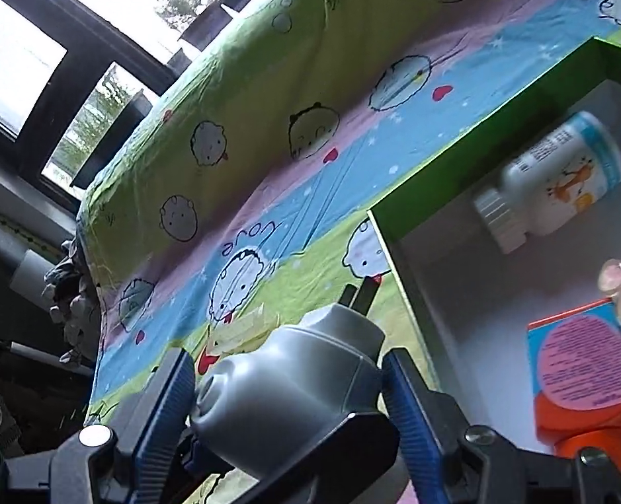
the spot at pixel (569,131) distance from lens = 19.3 centimeters
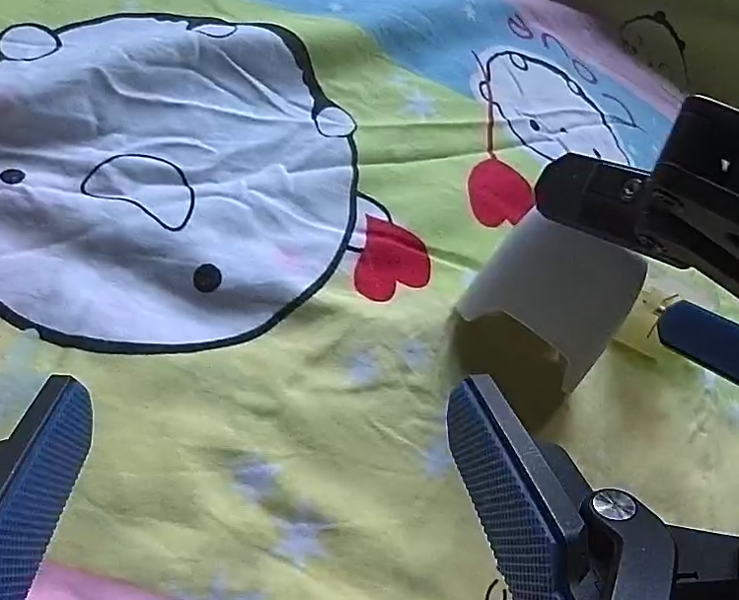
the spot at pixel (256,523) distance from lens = 14.6 centimeters
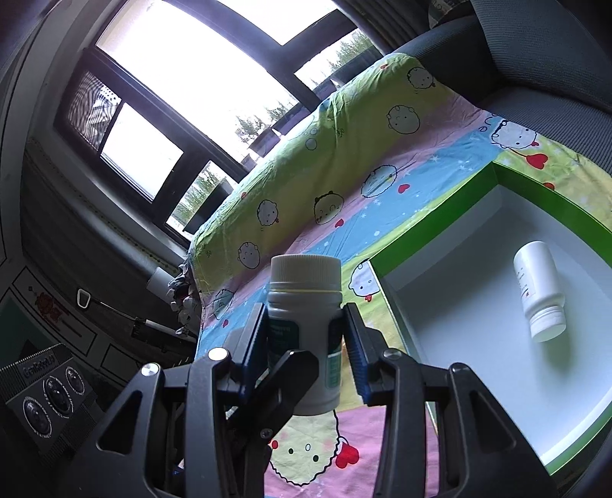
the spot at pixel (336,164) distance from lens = 57.4 centimeters
